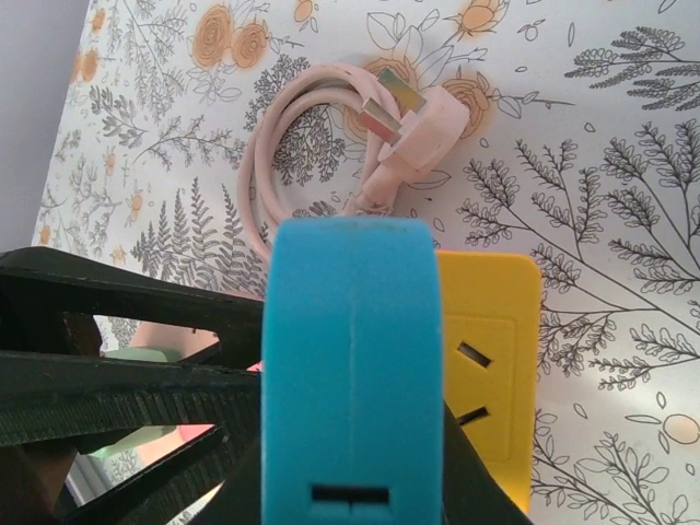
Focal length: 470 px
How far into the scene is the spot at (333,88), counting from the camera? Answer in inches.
9.2 in
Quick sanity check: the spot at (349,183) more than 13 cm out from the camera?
yep
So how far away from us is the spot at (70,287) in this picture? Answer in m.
0.122 m
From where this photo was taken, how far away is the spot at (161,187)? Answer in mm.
324 mm
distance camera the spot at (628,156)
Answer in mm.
163 mm
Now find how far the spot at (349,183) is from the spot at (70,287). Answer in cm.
13.8 cm
